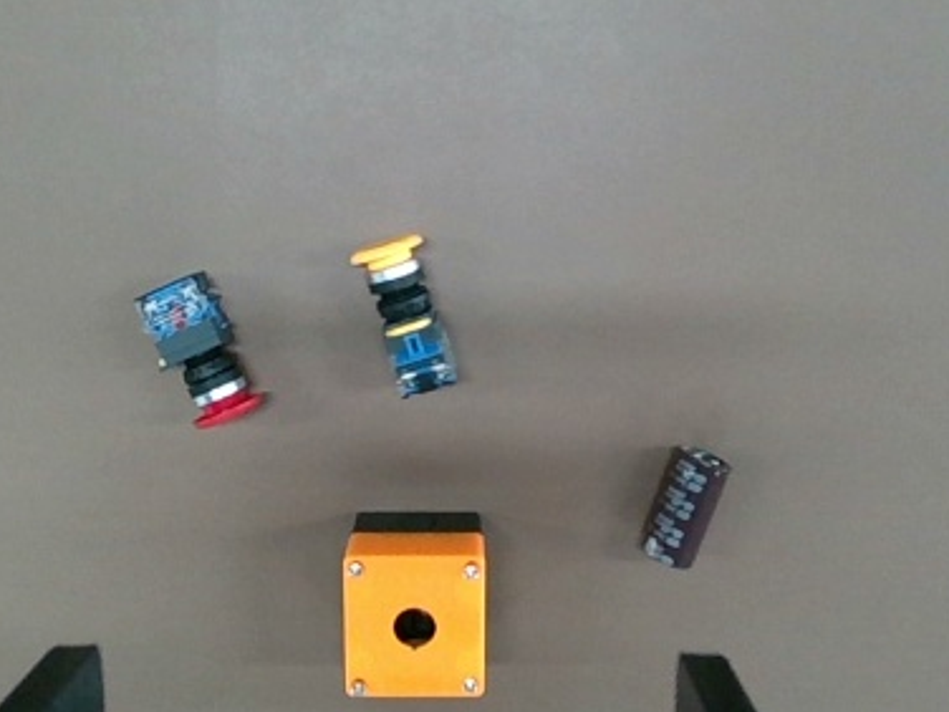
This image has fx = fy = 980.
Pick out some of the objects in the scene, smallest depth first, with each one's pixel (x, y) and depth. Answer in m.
1. orange box: [415, 584], 0.498 m
2. black cylindrical capacitor: [687, 496], 0.530 m

